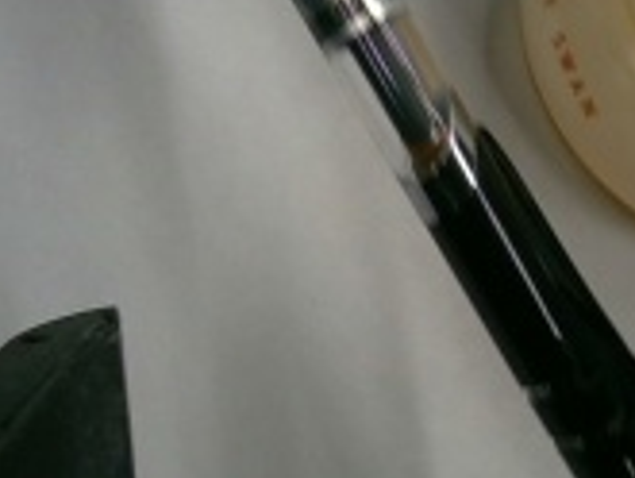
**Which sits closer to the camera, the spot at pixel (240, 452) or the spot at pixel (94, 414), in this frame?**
Closer: the spot at pixel (94, 414)

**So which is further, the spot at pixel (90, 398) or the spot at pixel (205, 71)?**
The spot at pixel (205, 71), it's more distant.

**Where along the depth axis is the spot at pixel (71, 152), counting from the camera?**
Estimated at 0.148 m.

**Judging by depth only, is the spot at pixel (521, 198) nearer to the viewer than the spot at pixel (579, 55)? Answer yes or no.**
yes

